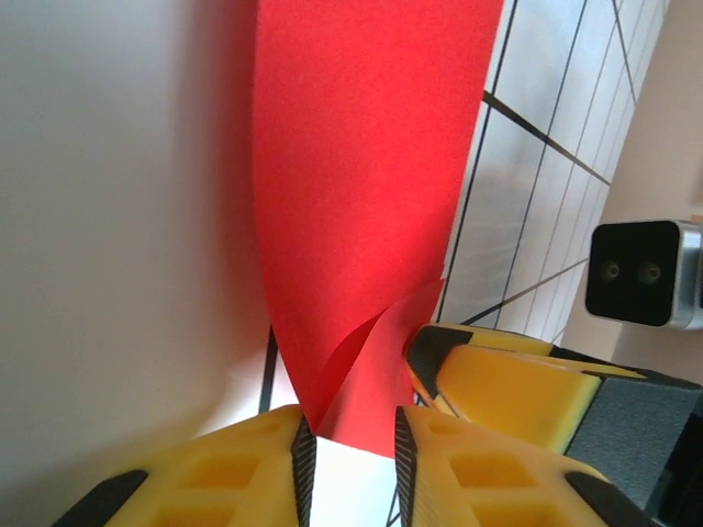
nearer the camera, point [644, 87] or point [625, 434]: point [625, 434]
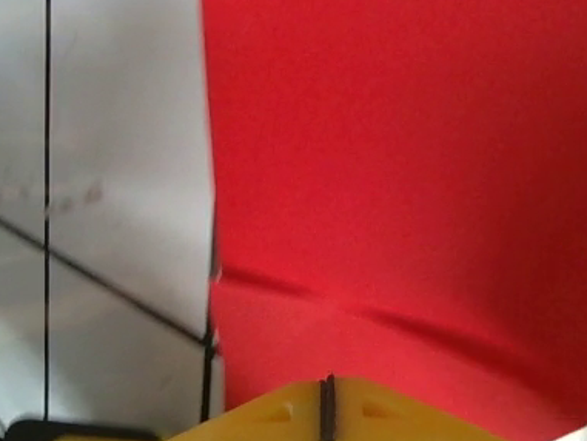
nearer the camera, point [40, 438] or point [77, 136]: point [40, 438]
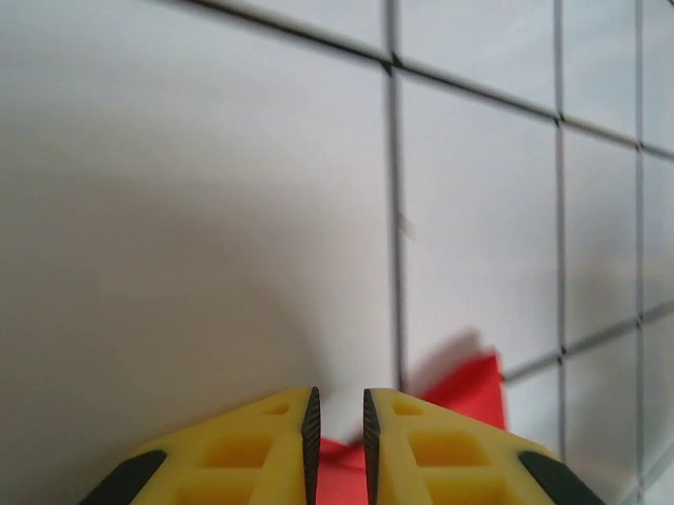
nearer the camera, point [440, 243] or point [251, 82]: point [251, 82]
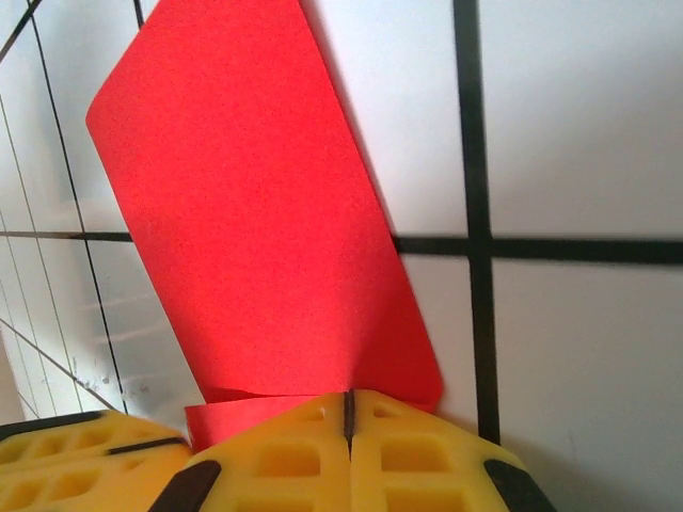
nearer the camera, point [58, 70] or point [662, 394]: point [662, 394]
